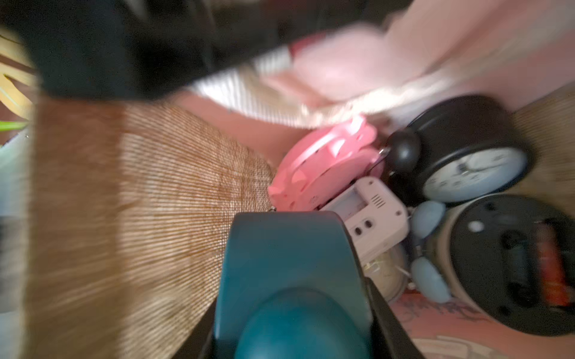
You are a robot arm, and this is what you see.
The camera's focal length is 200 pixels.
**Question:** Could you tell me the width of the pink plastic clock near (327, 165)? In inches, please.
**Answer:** 3.5 inches

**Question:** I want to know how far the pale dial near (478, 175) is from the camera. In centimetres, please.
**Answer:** 15.3 centimetres

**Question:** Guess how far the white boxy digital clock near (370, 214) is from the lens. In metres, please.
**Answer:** 0.166 metres

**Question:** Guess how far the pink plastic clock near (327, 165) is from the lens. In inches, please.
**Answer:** 6.0 inches

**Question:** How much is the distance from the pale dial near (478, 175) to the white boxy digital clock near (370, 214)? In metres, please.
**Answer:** 0.084 metres

